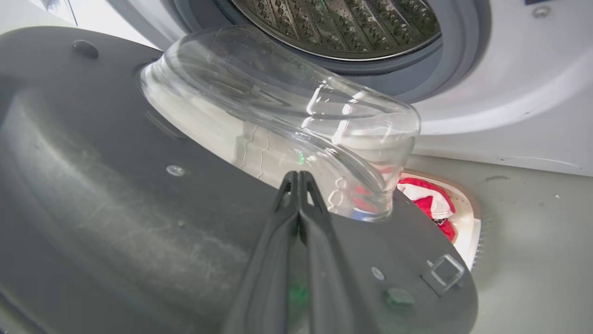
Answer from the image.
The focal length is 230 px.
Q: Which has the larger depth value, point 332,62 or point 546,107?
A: Point 332,62
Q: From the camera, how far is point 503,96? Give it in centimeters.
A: 24.5 cm
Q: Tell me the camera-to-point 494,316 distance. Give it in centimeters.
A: 43.9 cm
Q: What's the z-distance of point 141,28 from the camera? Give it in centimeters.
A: 30.3 cm
